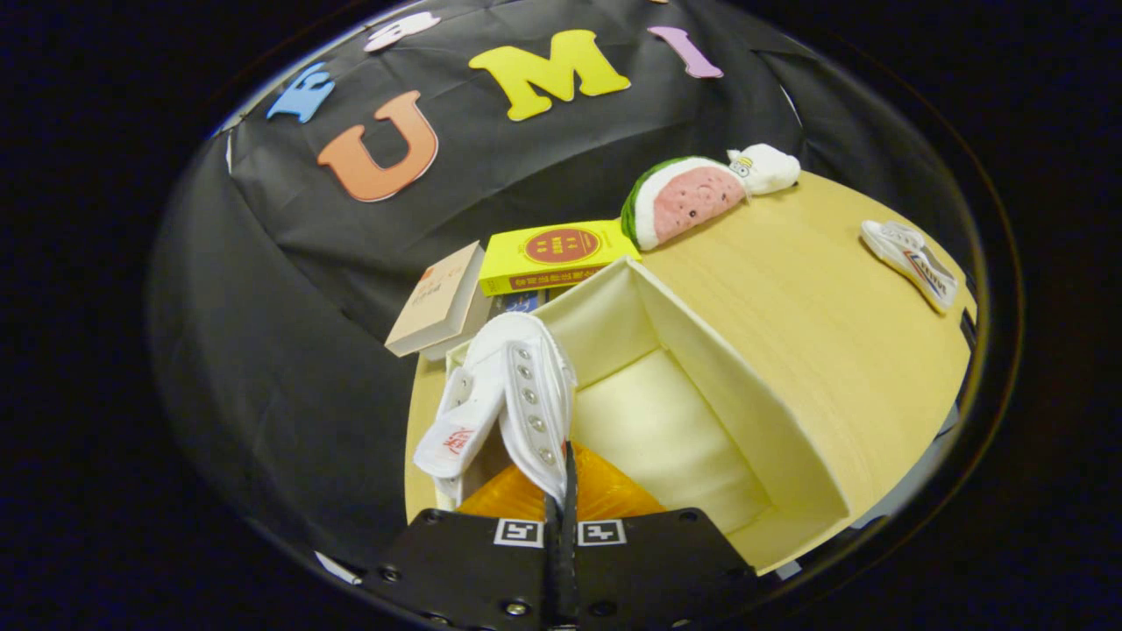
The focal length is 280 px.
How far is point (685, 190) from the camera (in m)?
0.420
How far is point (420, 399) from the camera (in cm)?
47.9
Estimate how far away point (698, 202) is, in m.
0.430
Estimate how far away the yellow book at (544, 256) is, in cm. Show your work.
Actual size: about 25.9 cm
Edges: (482, 265), (633, 245)
Apparent size = sqrt((633 - 482)^2 + (265 - 245)^2) = 152 px
Distance = focal length * actual size / apparent size = 280 * 25.9 / 152 = 47.7 cm
